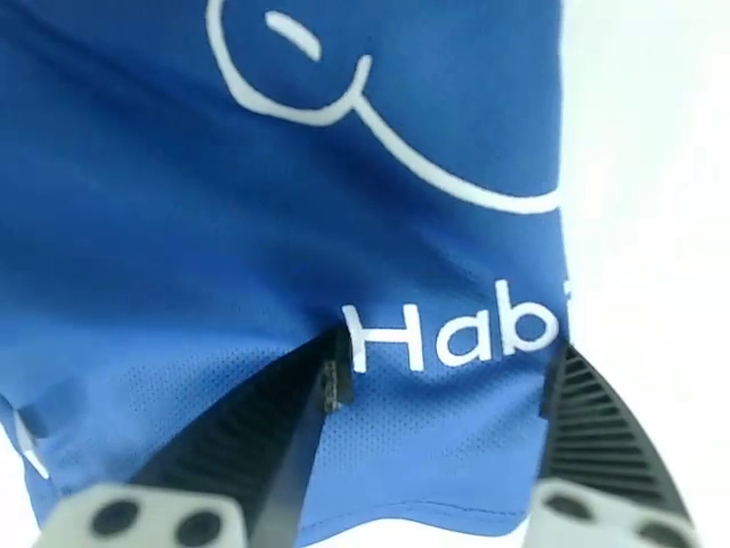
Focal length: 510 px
From the lens, the blue shirt @ (286, 194) is about 119 mm away.
Measured from the camera, the point at (149, 523) is 72 mm away.
The direct distance between the blue shirt @ (286, 194) and the point at (500, 394) works out to 76 mm.
The camera depth at the point at (268, 255) is 126 mm.
In terms of distance to the camera, between the point at (116, 505) and the point at (5, 119) the larger belongs to the point at (5, 119).
In this image, the depth of the point at (438, 130) is roughly 110 mm.
The estimated depth of the point at (137, 65) from the camera is 106 mm.
